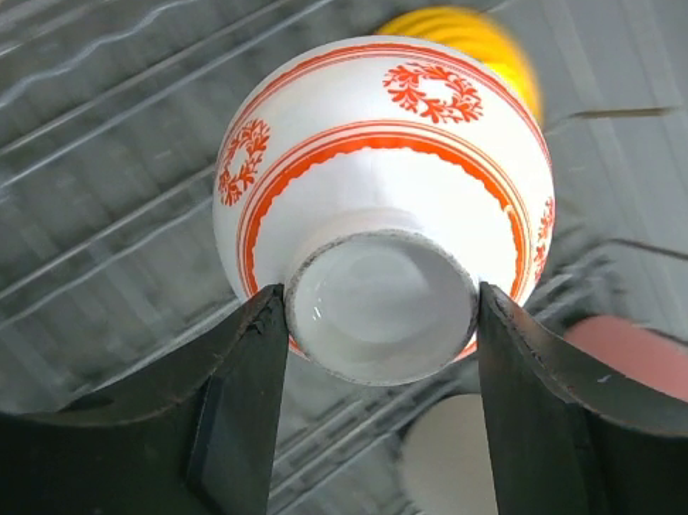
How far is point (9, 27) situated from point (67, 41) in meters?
0.025

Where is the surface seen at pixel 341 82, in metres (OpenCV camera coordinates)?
(0.000, -0.046, 0.145)

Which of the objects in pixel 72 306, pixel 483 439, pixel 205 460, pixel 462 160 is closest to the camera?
pixel 205 460

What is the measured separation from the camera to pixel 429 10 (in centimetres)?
30.4

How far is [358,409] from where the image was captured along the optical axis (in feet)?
1.184

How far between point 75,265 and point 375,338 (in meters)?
0.211

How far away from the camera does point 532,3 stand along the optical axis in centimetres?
33.7

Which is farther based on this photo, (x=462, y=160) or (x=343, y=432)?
(x=343, y=432)

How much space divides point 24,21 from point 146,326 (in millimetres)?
164

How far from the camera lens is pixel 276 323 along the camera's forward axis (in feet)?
0.437

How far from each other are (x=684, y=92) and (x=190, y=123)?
0.348m

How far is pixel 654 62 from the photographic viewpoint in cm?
37.2

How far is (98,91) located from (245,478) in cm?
24.1

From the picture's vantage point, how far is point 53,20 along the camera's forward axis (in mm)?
271

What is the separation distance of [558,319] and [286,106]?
304 mm

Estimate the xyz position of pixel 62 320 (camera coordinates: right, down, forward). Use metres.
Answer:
(-0.147, 0.033, 0.300)

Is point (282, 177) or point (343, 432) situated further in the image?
point (343, 432)

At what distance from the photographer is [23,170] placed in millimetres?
279

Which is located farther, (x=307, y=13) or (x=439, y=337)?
(x=307, y=13)

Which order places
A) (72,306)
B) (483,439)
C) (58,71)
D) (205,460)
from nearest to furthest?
(205,460)
(58,71)
(72,306)
(483,439)

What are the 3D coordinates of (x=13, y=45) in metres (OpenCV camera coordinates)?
(-0.158, -0.102, 0.268)

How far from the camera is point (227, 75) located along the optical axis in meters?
0.297

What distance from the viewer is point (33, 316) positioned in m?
0.295
